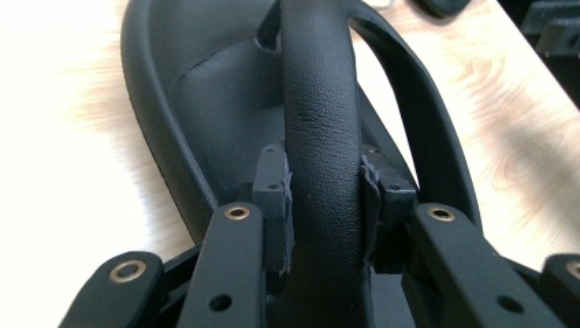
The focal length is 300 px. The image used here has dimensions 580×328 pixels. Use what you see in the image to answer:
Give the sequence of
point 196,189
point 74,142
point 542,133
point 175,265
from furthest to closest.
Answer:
point 542,133, point 74,142, point 196,189, point 175,265

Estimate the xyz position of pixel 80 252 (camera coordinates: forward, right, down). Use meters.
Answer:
(0.135, -0.097, 0.040)

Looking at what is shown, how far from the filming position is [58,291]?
0.127 meters

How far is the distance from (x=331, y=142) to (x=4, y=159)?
0.153 metres

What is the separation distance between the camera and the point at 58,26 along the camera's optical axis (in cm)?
17.1

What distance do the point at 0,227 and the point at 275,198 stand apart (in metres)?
0.135

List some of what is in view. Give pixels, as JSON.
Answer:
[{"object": "sole", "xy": [220, 115]}]

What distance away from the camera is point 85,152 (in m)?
0.152

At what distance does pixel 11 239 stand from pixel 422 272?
162 mm

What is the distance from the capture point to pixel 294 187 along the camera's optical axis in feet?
0.288

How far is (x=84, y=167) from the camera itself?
14.9 centimetres

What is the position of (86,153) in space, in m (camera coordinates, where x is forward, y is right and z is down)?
(0.152, -0.105, -0.005)

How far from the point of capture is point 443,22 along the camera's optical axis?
0.374 m

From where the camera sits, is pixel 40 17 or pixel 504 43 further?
pixel 504 43

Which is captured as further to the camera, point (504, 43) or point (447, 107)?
point (504, 43)

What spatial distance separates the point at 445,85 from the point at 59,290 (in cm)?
35.7

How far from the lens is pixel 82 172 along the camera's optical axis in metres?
0.148

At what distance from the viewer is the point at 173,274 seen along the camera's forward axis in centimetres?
6.6
